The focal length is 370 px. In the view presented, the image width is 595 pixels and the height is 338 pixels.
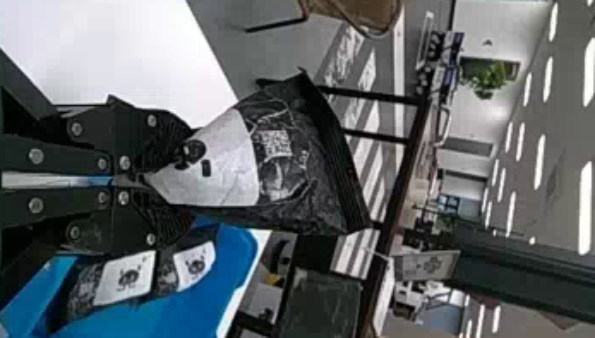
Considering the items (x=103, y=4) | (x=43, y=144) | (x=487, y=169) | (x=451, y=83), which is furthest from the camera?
(x=487, y=169)

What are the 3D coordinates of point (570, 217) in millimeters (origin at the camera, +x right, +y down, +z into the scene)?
(3582, 630, 4660)

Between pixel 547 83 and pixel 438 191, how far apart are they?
3118mm

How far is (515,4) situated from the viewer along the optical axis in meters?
7.736

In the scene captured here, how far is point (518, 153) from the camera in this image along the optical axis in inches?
297.19

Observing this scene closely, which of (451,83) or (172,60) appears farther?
(451,83)

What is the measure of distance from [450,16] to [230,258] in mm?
8914

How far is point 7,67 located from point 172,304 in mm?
497

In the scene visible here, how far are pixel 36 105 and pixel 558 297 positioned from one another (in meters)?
1.925

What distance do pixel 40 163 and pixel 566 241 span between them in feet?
19.049

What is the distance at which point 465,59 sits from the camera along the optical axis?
318.64 inches

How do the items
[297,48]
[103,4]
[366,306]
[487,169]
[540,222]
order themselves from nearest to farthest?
[103,4] < [366,306] < [297,48] < [540,222] < [487,169]

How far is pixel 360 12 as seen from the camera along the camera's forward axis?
137.2 centimetres

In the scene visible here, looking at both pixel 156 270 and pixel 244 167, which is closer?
pixel 244 167

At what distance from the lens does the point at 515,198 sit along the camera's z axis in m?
7.303

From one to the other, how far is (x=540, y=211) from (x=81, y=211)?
7064 mm

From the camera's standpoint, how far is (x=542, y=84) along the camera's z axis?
7186 mm

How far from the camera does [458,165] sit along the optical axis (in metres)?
8.524

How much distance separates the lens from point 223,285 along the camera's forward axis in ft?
1.829

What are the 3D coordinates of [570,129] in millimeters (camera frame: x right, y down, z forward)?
(4109, -598, 5386)

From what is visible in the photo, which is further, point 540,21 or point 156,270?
point 540,21

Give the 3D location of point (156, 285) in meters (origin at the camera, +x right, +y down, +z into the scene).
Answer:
(-0.168, 0.140, 0.447)

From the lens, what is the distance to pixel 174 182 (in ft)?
0.551
